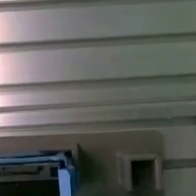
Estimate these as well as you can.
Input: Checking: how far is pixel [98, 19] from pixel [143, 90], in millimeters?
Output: Approximately 79 mm.
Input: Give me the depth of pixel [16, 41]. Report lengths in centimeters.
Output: That's 36.8 cm.
